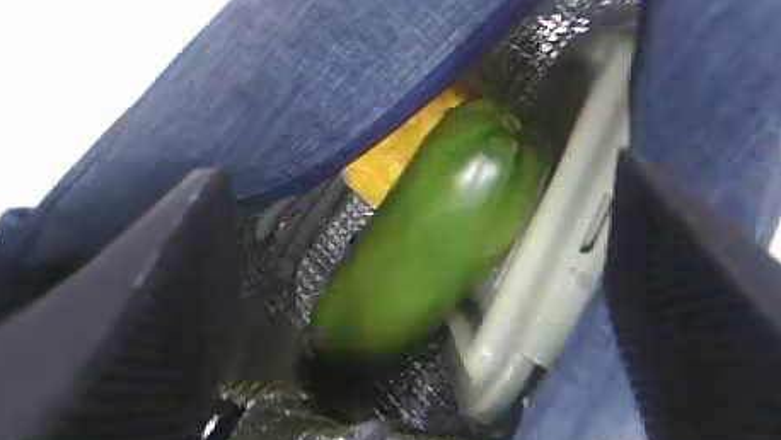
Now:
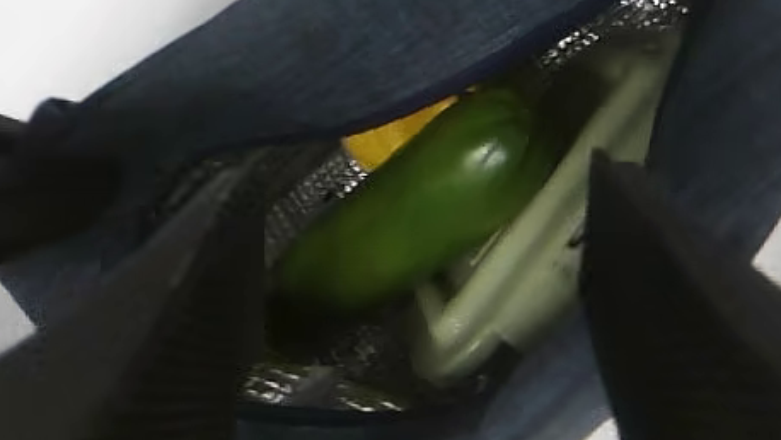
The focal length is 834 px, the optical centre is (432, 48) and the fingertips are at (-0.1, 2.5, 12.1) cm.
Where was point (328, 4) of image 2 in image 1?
[253, 51]
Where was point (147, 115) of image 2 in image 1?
[108, 203]
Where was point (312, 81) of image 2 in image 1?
[262, 133]
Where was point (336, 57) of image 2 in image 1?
[279, 103]
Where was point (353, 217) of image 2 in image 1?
[367, 259]
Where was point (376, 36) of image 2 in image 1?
[313, 73]
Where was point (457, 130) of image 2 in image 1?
[444, 150]
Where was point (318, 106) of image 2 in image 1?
[276, 158]
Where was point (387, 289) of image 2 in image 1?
[412, 327]
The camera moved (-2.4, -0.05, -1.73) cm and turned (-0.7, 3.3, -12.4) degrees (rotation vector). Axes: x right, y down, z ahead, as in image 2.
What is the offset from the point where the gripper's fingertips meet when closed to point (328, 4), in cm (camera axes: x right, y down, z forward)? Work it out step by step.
Same point in image 1: (253, 51)
Lens distortion: small
Corrected for the turn = (253, 51) rotated by (0.7, -3.3, 12.4) degrees = (207, -3)
Shift in x = 207 - 328 = -121 px
Pixels from centre = 207 - 432 = -225 px
Depth = (focal length * move right - pixels from centre * move ahead) / shift = (834 * (-2.4) - (-225) * (-1.73)) / (-121) = (-2001.6 - 389.25) / (-121) = -2390.85 / (-121) = 19.8 cm
Right of the camera = (x - centre x) * depth / focal length = (328 - 432) * 19.8 / 834 = -2.5 cm
Down from the camera = (y - centre y) * depth / focal length = (4 - 48) * 19.8 / 834 = -1.0 cm
From the fingertips = (right, down, depth) - fingertips = (-2.5, -1.0, 19.8) - (-0.1, 2.5, 12.1) = (-2.4, -3.5, 7.7) cm
If I closed now, would that point be between the fingertips? no
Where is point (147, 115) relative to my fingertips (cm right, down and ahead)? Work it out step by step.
Same point in image 1: (108, 203)
Lens distortion: small
Corrected for the turn = (108, 203) rotated by (0.7, -3.3, 12.4) degrees = (27, 116)
Shift in x = 27 - 147 = -120 px
Pixels from centre = 27 - 432 = -405 px
Depth = (focal length * move right - pixels from centre * move ahead) / shift = (834 * (-2.4) - (-405) * (-1.73)) / (-120) = (-2001.6 - 700.65) / (-120) = -2702.25 / (-120) = 22.5 cm
Right of the camera = (x - centre x) * depth / focal length = (147 - 432) * 22.5 / 834 = -7.7 cm
Down from the camera = (y - centre y) * depth / focal length = (115 - 48) * 22.5 / 834 = 1.8 cm
From the fingertips = (right, down, depth) - fingertips = (-7.7, 1.8, 22.5) - (-0.1, 2.5, 12.1) = (-7.6, -0.7, 10.4) cm
If I closed now, would that point be between the fingertips? no
